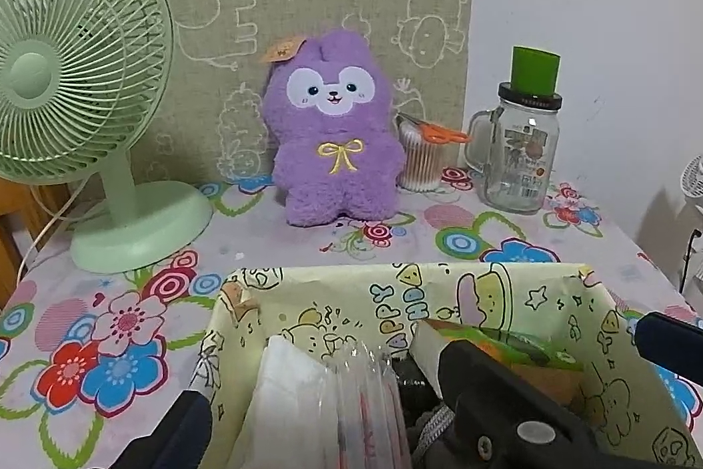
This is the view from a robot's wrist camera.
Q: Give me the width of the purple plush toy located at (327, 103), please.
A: 4.6 inches
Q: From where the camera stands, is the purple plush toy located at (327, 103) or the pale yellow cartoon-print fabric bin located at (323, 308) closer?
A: The pale yellow cartoon-print fabric bin
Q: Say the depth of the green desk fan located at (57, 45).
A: 7.5 inches
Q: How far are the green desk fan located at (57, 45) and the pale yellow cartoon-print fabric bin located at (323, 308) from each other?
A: 10.2 inches
